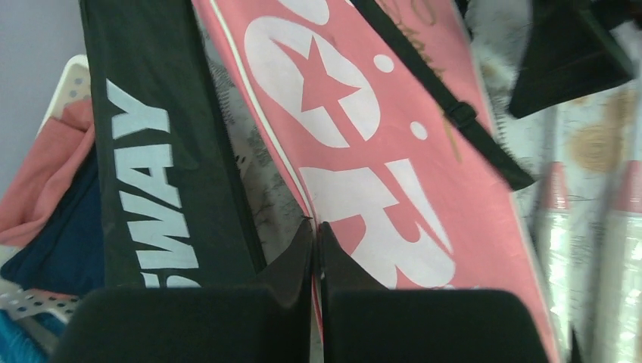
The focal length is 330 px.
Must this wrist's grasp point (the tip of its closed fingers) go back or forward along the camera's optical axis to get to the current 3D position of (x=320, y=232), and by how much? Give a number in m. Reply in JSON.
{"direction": "back", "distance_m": 0.023}

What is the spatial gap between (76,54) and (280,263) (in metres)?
0.42

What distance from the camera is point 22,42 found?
1.067ft

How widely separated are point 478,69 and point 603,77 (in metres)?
0.12

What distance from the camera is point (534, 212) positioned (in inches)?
12.02

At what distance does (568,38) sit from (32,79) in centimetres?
49.4

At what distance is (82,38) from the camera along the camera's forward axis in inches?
14.35

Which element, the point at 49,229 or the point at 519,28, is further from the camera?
the point at 49,229

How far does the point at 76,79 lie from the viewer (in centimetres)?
34.3

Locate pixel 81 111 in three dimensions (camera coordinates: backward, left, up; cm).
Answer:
(-34.6, 25.9, 7.9)

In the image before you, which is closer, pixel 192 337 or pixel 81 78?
pixel 192 337

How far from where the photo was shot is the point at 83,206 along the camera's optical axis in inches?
13.87

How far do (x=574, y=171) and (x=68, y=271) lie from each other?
532 millimetres

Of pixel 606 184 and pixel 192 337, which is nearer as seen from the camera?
pixel 192 337

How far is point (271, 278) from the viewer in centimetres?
8.2

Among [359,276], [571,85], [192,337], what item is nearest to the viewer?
[192,337]

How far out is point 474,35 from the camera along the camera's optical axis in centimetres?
32.3

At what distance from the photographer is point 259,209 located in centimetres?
37.1

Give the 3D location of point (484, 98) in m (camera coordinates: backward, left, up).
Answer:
(-0.312, -0.156, 0.083)

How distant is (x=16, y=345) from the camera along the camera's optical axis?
0.32 metres

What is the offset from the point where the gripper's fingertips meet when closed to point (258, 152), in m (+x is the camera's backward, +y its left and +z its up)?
(-0.223, 0.071, 0.056)

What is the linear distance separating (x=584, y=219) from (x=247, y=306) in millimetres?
362

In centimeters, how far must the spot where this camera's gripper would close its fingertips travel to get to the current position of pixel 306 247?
4.1

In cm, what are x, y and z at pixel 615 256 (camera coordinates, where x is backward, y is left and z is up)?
(-27.2, -24.8, -6.1)

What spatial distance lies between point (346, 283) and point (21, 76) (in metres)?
0.44

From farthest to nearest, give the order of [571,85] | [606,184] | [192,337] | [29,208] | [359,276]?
[29,208] → [606,184] → [571,85] → [359,276] → [192,337]

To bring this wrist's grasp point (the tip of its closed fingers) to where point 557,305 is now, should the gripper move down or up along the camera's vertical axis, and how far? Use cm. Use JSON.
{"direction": "down", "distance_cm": 9.0}
